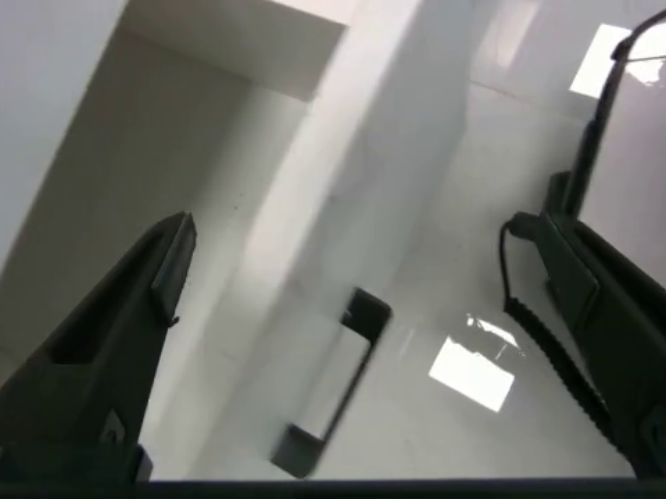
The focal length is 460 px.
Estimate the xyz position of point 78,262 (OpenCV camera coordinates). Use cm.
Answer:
(-21.4, 1.1, 38.8)

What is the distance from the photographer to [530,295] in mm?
526

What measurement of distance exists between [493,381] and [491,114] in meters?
0.36

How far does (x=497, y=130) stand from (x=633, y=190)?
0.25 m

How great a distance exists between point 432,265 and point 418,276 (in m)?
0.03

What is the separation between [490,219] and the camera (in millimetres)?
619

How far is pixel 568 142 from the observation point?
58.9 cm

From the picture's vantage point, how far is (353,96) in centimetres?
16.3

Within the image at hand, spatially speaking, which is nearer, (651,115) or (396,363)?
(651,115)

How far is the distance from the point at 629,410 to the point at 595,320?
0.070 feet

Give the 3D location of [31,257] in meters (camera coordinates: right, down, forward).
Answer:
(-0.257, 0.007, 0.392)

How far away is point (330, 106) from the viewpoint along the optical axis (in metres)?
0.17

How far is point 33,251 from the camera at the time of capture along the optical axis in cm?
39.2

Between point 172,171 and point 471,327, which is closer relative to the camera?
point 172,171

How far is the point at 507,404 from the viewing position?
0.60 meters

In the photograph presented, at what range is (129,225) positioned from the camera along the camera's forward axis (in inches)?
15.33

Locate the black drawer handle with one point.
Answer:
(366, 315)

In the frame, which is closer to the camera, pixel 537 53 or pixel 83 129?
pixel 83 129
